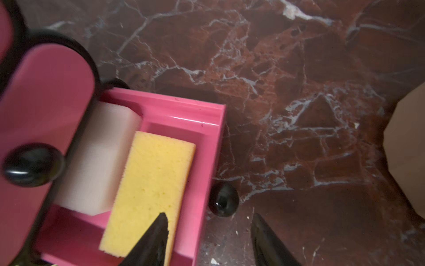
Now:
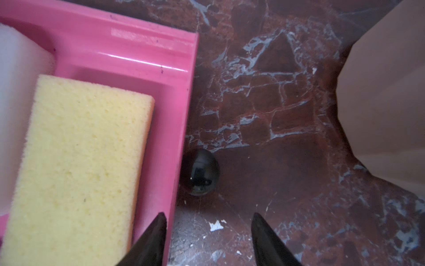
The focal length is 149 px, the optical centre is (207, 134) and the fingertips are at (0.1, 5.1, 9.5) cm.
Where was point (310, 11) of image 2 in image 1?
[347, 75]
